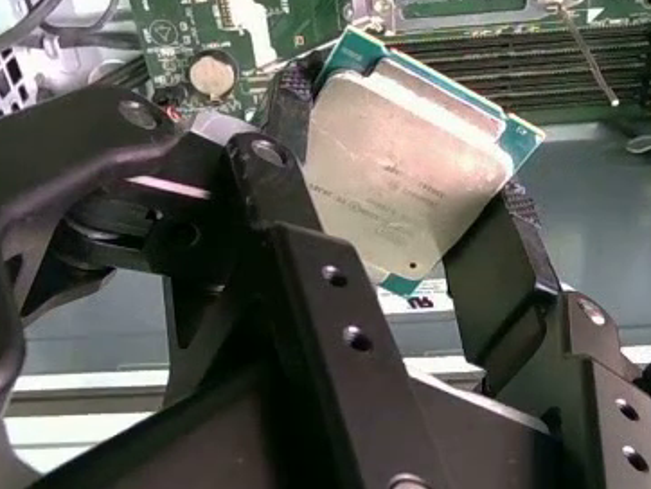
**Question:** What is the depth value of the spot at pixel (383, 184)?
**Answer:** 6.0 inches

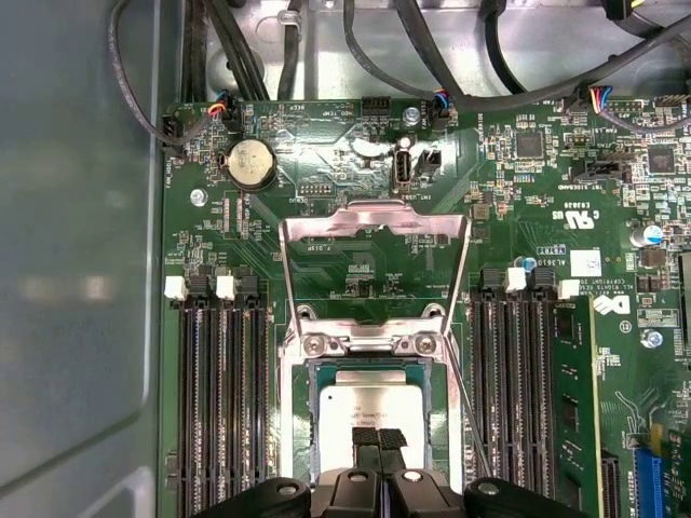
**Question:** What is the depth value of the socket at (314, 433)?
**Answer:** 7.0 inches

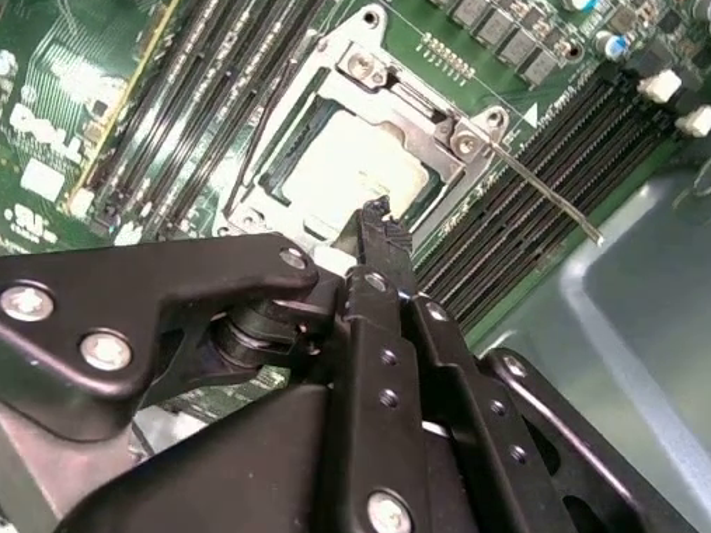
**Question:** What is the depth value of the thin lever at (551, 192)?
**Answer:** 8.3 inches

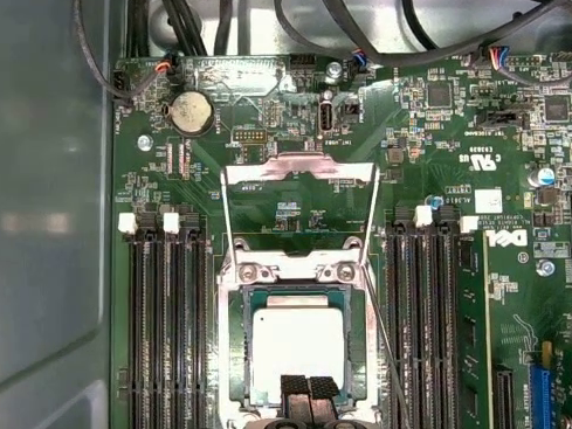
**Question:** What is the depth value of the case wall at (2, 203)?
**Answer:** 5.5 inches

